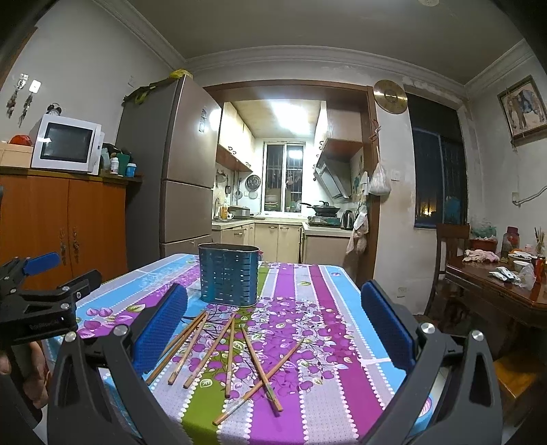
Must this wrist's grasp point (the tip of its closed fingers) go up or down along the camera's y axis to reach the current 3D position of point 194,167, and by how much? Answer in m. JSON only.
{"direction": "up", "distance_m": 0.427}

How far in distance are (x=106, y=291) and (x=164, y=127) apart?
0.98m

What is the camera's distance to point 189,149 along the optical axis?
1188mm

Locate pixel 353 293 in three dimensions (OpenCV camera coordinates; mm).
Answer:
(240, 202, 587)

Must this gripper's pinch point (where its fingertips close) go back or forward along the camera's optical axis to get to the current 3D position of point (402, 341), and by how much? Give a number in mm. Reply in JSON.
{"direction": "back", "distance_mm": 64}

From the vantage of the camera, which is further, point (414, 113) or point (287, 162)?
point (287, 162)

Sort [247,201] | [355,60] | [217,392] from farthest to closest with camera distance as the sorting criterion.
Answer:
[247,201], [355,60], [217,392]

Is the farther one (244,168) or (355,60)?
(244,168)

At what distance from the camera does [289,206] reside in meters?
3.95

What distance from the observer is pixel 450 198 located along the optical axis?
60.60 inches

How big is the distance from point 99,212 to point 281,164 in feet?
11.31

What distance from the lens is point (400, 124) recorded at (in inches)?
57.43

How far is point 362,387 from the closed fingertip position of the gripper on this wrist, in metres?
0.24

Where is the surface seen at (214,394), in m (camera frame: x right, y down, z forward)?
(-0.080, 0.222, 0.205)

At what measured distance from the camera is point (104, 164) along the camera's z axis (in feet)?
2.67

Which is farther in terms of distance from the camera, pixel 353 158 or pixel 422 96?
pixel 353 158

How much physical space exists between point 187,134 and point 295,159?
9.754 feet

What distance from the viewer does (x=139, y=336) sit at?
65 millimetres

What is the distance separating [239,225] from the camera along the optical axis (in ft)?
8.59

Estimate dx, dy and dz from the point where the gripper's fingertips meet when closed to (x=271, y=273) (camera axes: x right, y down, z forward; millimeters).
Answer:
(-11, 136, 641)

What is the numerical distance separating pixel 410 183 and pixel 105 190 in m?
2.15

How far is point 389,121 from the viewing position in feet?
4.82

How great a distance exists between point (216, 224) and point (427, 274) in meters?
2.12

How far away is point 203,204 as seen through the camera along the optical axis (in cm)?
144.4

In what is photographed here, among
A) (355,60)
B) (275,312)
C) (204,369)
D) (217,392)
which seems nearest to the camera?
(217,392)

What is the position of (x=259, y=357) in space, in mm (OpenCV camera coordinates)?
(-25, 215, 299)

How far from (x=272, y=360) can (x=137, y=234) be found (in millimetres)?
1159
